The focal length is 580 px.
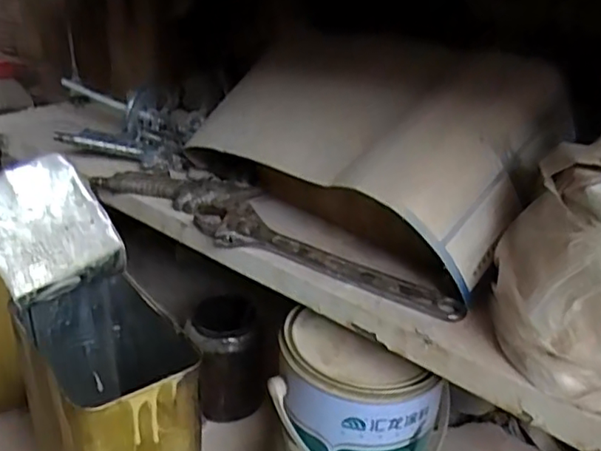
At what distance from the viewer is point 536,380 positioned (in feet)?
1.402

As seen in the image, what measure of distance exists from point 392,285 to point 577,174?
0.179m

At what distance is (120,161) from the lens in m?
0.752

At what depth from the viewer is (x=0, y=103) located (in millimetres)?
1261

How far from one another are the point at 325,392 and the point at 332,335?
0.069 m

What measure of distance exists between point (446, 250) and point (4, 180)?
1.185 ft

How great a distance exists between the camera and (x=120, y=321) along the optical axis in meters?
0.599

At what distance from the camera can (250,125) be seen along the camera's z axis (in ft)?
2.156

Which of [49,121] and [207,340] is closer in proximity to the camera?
[207,340]

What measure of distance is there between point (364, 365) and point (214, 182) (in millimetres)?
276

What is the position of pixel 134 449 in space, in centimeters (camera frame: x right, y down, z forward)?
(-12.6, 16.9, 43.9)

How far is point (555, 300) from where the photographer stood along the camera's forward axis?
40.5 centimetres

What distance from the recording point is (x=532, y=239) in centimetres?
44.7

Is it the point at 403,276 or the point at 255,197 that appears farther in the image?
the point at 255,197

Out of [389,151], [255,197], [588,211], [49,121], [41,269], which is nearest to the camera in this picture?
[588,211]

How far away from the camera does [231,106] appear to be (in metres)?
0.705

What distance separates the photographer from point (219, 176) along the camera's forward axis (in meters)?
0.683

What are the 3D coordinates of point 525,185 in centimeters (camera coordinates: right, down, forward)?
(20.2, -3.6, 52.1)

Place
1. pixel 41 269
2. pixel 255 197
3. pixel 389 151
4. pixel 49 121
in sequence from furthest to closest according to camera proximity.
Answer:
pixel 49 121 > pixel 255 197 > pixel 389 151 > pixel 41 269

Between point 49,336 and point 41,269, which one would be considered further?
point 49,336

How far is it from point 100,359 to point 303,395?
0.223 m

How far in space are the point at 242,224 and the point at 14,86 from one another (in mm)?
926

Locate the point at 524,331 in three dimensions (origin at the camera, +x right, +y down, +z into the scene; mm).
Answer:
(166, 78, 428)
